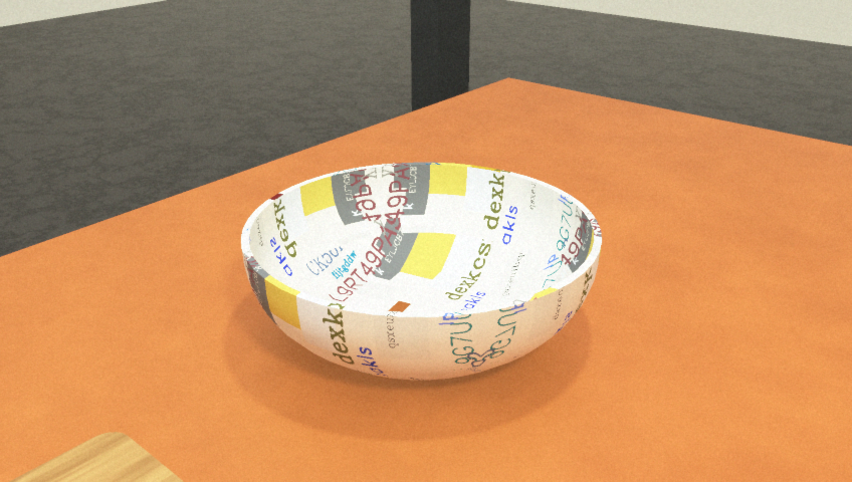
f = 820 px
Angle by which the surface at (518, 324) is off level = 83°
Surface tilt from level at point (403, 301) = 0°
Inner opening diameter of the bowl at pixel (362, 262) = 173 millimetres
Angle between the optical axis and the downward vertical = 64°
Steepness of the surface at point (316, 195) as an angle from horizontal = 85°
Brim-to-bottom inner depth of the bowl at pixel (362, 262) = 55 millimetres
